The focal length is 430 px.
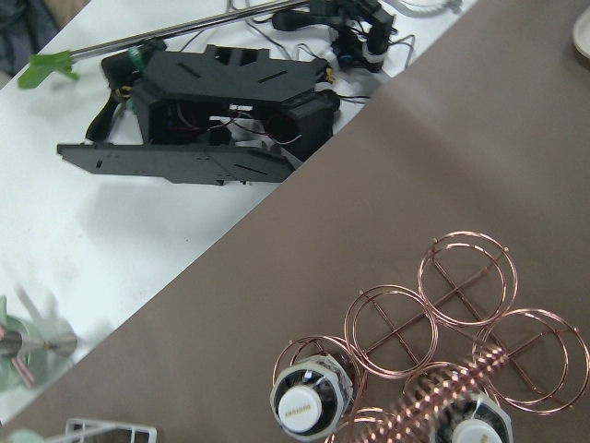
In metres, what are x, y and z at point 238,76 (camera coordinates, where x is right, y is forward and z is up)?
(-0.082, 0.615, 0.212)

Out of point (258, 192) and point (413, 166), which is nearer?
point (413, 166)

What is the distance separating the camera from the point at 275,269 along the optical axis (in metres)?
0.571

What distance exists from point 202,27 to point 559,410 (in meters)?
0.795

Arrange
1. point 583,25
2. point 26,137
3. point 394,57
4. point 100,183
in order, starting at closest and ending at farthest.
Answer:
point 583,25 < point 394,57 < point 100,183 < point 26,137

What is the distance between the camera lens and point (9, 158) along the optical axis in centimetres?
84.6

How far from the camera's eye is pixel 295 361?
0.535m

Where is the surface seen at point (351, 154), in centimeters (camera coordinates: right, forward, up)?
(7.6, 57.9, 9.4)

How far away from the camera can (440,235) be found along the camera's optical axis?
0.523 metres

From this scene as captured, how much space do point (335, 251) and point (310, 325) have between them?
0.324 feet

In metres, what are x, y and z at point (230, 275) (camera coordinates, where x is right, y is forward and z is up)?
(-0.088, 0.587, -0.070)

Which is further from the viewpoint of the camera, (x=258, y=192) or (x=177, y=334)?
(x=258, y=192)

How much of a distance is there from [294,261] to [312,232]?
46 mm

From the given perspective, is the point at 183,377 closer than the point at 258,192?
Yes

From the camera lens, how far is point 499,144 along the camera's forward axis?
52.8 cm

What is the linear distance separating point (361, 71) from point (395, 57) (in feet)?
0.188

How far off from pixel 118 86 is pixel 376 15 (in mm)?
418

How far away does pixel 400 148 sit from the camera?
562 mm

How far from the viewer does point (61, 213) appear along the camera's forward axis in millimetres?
782

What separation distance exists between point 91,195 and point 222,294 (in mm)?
361

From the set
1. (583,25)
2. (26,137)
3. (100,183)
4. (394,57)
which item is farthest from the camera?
(26,137)

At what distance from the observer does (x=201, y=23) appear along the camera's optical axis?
31.12 inches

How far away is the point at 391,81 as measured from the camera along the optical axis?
0.587 meters
